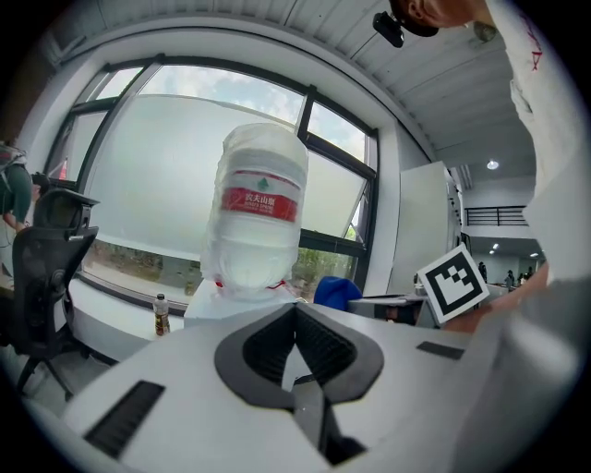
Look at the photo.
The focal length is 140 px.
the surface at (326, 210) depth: 1.26 meters
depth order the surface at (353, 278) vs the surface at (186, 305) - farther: The surface at (353, 278)
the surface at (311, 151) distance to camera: 1.14 meters
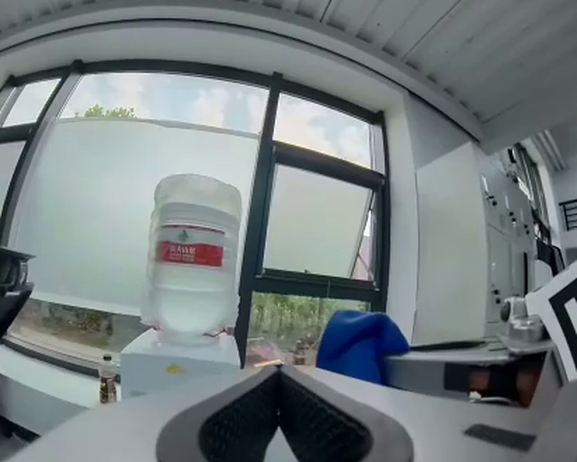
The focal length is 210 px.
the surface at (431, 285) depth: 1.03 meters
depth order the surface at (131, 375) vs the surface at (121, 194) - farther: The surface at (121, 194)
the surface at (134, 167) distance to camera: 1.15 meters
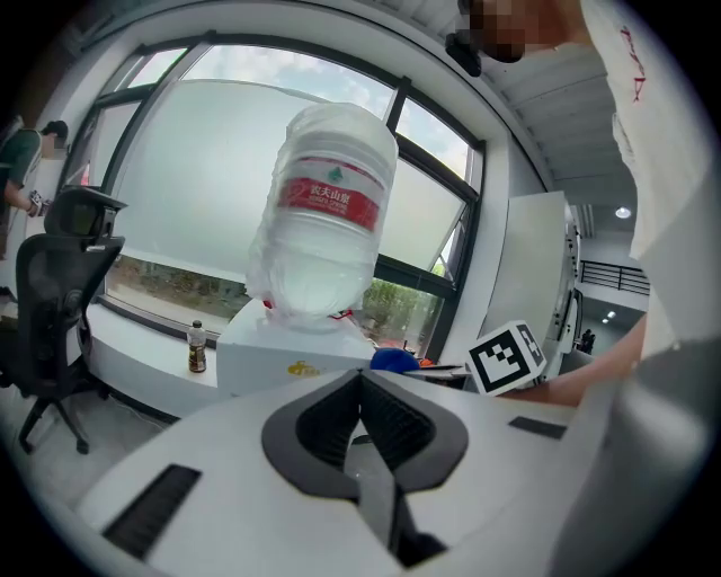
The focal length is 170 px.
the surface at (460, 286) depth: 1.24 meters
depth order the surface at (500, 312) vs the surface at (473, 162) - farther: The surface at (473, 162)
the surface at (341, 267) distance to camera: 0.30 meters
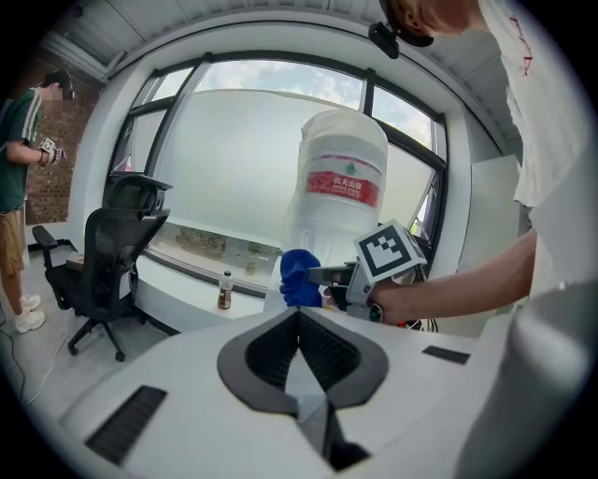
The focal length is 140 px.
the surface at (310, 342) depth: 0.09 meters
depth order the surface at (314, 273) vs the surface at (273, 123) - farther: The surface at (273, 123)
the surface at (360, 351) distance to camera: 0.05 meters
